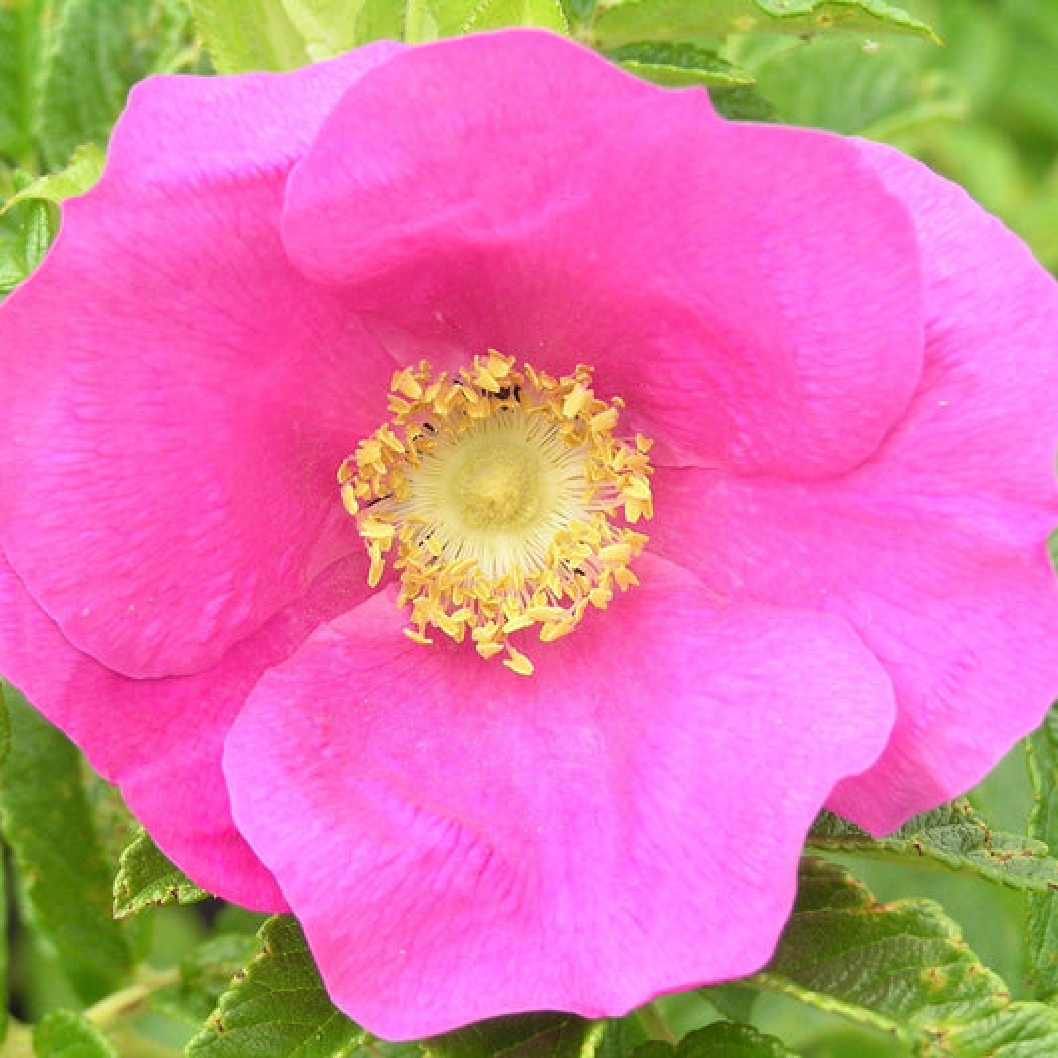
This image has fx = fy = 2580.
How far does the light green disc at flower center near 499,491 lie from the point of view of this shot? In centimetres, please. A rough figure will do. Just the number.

22

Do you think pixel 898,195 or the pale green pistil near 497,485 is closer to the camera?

pixel 898,195

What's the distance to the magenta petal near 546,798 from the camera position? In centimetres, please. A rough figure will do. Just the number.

19

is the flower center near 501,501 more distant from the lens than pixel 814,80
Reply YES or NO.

NO.

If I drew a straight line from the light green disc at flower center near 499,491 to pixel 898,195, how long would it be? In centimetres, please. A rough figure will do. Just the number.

5

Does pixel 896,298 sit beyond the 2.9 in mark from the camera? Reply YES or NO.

YES.

